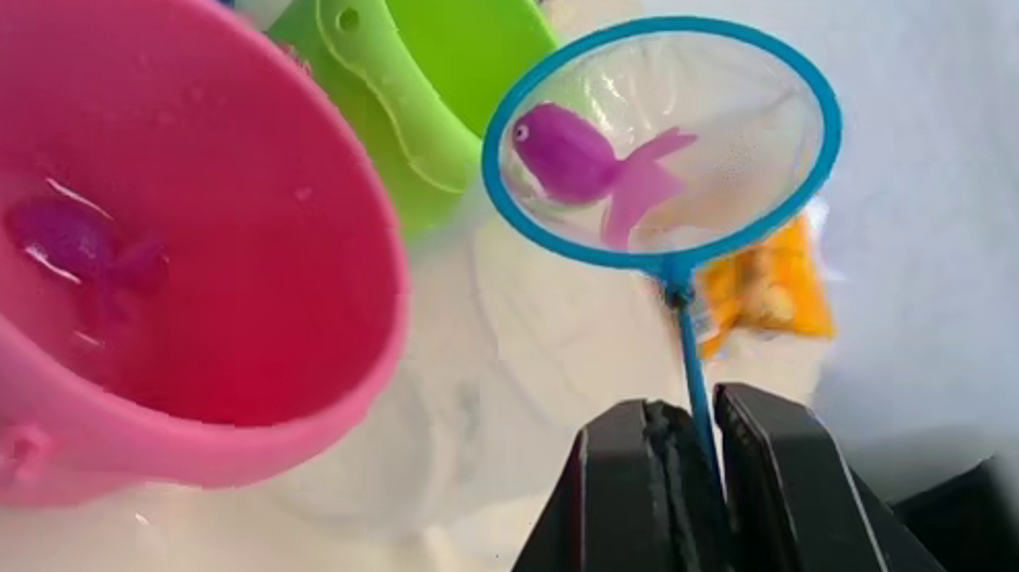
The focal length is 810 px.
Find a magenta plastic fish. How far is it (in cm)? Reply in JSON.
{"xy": [563, 147], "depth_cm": 17.7}
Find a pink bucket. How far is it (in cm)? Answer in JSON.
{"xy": [124, 93], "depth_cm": 19.5}
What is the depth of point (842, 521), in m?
0.07
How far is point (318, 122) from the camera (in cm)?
21.0
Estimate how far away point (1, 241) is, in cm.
20.6
